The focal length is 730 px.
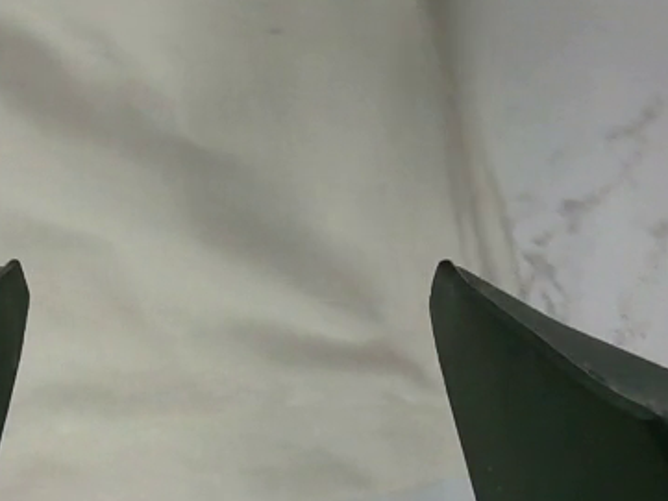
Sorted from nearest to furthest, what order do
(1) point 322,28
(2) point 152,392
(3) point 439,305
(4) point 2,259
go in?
1. (3) point 439,305
2. (1) point 322,28
3. (4) point 2,259
4. (2) point 152,392

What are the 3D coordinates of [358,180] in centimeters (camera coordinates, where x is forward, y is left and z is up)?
(21.8, -0.7, 2.1)

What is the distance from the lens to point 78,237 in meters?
0.224

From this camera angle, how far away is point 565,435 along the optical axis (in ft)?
0.321

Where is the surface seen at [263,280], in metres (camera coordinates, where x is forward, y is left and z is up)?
(0.230, 0.023, -0.009)

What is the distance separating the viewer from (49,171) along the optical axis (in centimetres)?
21.6

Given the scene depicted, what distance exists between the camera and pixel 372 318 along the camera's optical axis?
23.6 centimetres

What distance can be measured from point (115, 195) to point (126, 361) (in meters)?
0.060

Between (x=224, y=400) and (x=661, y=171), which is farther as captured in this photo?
(x=224, y=400)

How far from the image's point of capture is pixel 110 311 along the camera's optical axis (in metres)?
0.235

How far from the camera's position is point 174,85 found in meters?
0.206

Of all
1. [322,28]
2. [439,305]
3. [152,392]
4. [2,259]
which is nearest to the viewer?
[439,305]

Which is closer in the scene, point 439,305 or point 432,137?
point 439,305

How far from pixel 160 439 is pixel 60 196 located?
3.69 inches

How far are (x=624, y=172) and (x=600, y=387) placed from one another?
0.465 ft

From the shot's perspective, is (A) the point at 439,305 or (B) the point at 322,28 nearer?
(A) the point at 439,305

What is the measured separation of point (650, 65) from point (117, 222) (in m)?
0.161

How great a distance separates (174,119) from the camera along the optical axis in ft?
0.688

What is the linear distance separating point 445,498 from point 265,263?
106 mm

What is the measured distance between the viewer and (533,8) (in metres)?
0.199

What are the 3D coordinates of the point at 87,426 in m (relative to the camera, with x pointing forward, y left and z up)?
(0.253, 0.087, -0.062)

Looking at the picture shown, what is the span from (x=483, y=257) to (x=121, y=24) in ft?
0.422

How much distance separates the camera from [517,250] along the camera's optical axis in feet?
0.744
